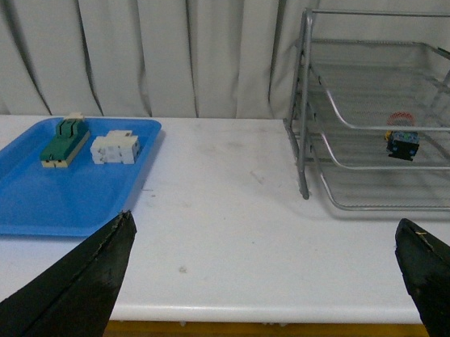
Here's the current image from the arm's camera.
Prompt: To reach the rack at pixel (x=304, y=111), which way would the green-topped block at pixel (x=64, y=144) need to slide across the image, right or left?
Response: right

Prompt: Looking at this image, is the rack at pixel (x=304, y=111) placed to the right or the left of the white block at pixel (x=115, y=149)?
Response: right

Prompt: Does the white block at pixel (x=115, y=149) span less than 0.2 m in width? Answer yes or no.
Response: Yes.

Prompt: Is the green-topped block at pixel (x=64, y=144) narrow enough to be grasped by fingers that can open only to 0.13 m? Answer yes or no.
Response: Yes.

